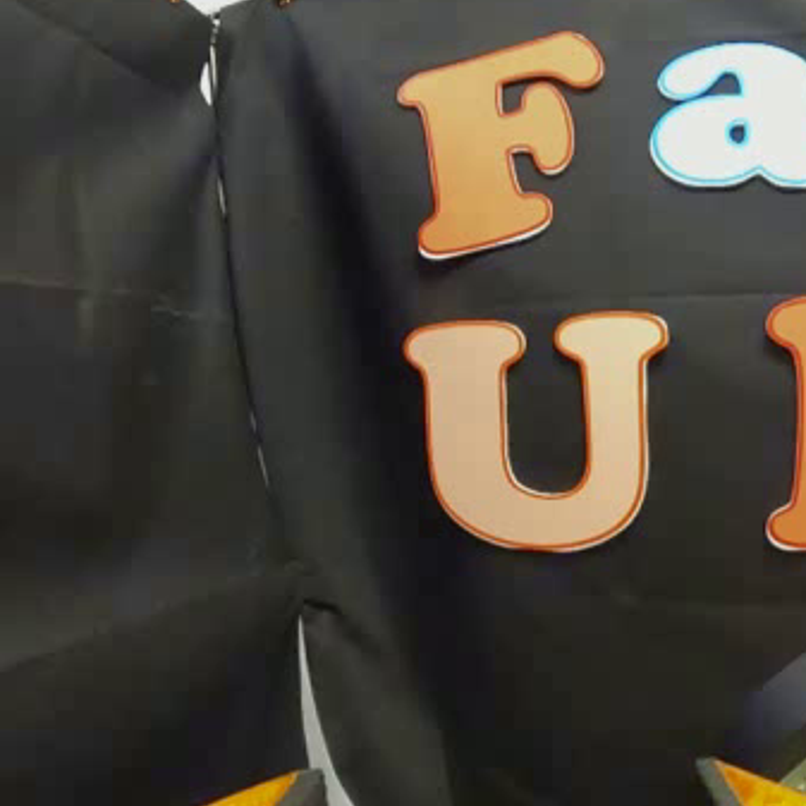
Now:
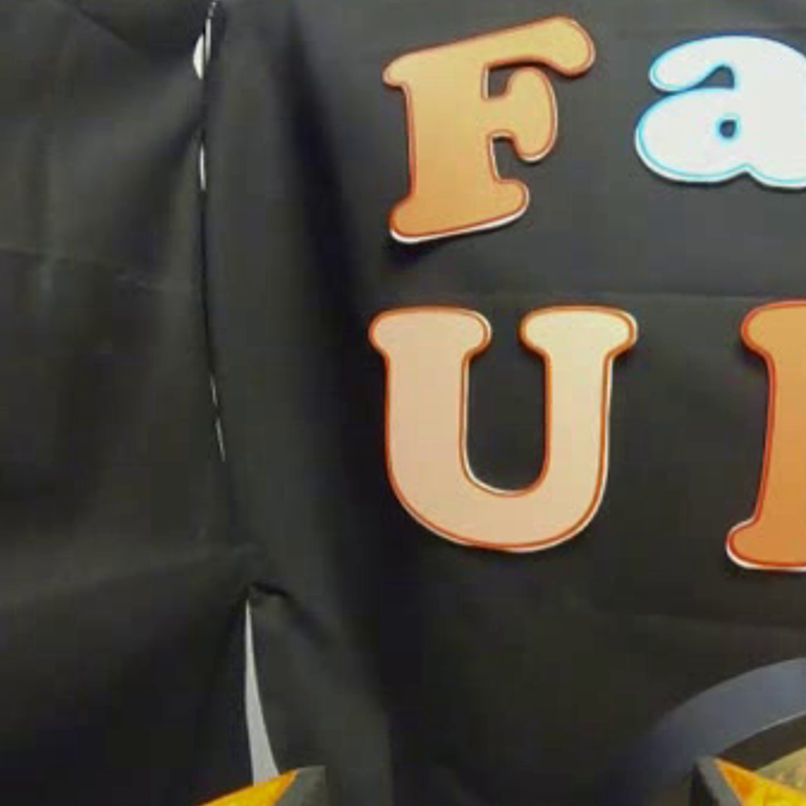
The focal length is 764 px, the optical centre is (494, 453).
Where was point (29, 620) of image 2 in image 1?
[100, 649]
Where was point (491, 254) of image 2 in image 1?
[518, 266]
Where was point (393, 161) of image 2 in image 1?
[415, 180]
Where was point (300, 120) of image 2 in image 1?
[314, 143]
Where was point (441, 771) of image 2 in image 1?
[496, 771]
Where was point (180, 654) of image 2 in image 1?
[239, 675]
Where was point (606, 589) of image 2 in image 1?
[651, 582]
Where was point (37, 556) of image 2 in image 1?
[101, 585]
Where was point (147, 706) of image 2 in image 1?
[212, 729]
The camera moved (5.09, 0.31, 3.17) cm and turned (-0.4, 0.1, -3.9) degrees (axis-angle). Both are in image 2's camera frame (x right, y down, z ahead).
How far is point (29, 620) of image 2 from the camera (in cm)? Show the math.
In image 1: (100, 649)
Lens distortion: too large to triangulate
Depth by eye ~ 64.8 cm
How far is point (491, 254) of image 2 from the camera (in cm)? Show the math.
In image 1: (518, 266)
Lens distortion: too large to triangulate
Depth by eye ~ 90.6 cm
